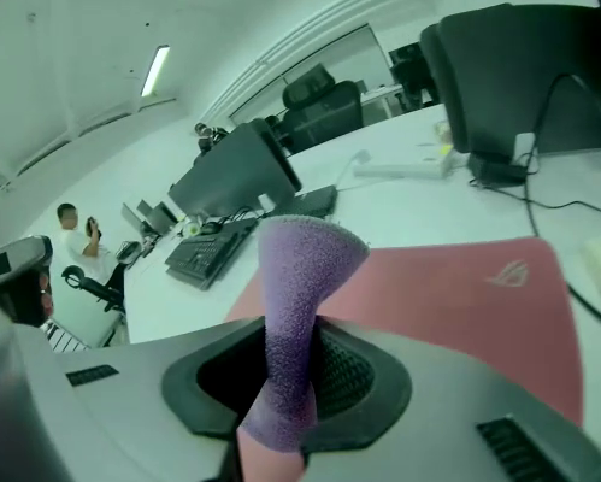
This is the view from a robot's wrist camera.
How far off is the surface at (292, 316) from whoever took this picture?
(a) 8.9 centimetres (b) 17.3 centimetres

(a)

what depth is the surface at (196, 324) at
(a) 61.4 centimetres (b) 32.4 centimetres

(b)

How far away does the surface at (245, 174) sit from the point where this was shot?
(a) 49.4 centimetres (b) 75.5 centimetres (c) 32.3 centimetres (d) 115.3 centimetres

(a)

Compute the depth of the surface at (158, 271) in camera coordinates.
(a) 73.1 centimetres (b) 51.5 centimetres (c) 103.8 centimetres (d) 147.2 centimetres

(a)

